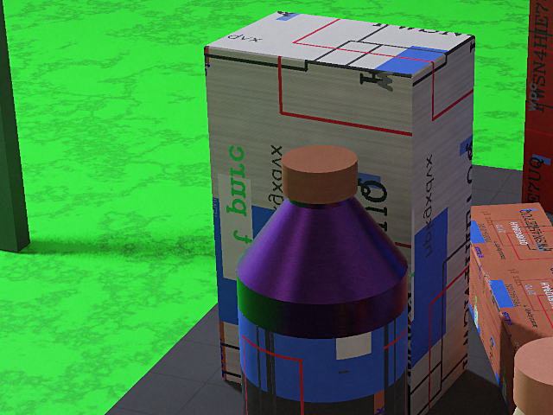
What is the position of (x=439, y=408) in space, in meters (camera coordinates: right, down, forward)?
(0.077, 0.096, 0.652)

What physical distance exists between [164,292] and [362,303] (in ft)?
5.40

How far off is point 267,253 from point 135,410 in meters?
0.16

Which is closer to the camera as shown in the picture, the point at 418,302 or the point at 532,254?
the point at 418,302

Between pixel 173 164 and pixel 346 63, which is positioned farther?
pixel 173 164

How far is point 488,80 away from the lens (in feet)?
10.09

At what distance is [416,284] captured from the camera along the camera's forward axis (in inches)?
23.98

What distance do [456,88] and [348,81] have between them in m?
0.06

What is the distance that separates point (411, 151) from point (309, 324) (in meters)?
0.10

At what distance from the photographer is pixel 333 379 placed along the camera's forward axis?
538 millimetres

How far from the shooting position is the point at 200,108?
296.8 centimetres

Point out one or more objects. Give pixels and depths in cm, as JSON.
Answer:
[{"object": "bottle", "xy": [322, 299], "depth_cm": 52.5}]

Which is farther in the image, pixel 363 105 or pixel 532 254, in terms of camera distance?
pixel 532 254

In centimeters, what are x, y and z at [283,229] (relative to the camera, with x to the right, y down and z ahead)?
(0.3, 0.9, 53.7)

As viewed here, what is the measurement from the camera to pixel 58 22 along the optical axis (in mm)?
3648

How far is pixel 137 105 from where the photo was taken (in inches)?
118.03

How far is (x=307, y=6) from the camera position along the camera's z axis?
3718mm

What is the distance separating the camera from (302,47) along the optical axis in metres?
0.61
